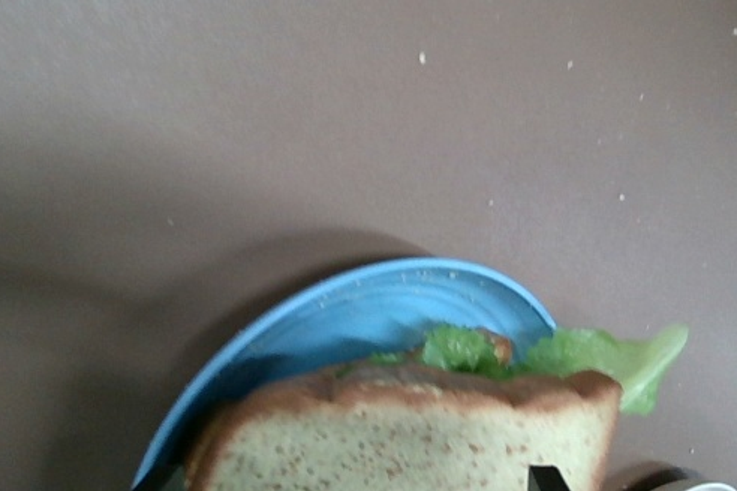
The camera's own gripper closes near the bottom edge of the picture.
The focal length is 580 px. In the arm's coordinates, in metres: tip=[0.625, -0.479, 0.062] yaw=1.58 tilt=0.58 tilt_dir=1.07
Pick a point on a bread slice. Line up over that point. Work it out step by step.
Bread slice: at (367, 487)
Spot straight below the gripper: (321, 428)
Error right in the picture ≈ 0.011 m
Error up in the picture ≈ -0.021 m
Picture right, in the arm's axes = (cos(yaw), sin(yaw)) = (cos(1.58), sin(1.58)) = (-0.009, 1.000)
Picture up, in the arm's axes = (-sin(yaw), cos(yaw)) = (-1.000, -0.009)
Move = error right × picture right + error up × picture up = 0.011 × (-0.009, 1.000) + (-0.021) × (-1.000, -0.009) = (0.021, 0.011) m
New position = tip + move = (0.625, -0.479) + (0.021, 0.011) = (0.646, -0.468) m
Length of the move = √(0.021² + 0.011²) = 0.024 m
Lined up to begin with (within 0.02 m)? 0.024 ≥ 0.02, so no
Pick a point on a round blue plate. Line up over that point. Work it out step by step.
Round blue plate: at (378, 307)
Spot straight below the gripper: (321, 428)
Error right in the picture ≈ 0.038 m
Error up in the picture ≈ 0.020 m
Picture right, in the arm's axes = (cos(yaw), sin(yaw)) = (cos(1.58), sin(1.58)) = (-0.009, 1.000)
Picture up, in the arm's axes = (-sin(yaw), cos(yaw)) = (-1.000, -0.009)
Move = error right × picture right + error up × picture up = 0.038 × (-0.009, 1.000) + 0.020 × (-1.000, -0.009) = (-0.020, 0.038) m
New position = tip + move = (0.625, -0.479) + (-0.020, 0.038) = (0.605, -0.441) m
Length of the move = √((-0.020)² + 0.038²) = 0.043 m
Lined up to begin with (within 0.02 m)? 0.043 ≥ 0.02, so no
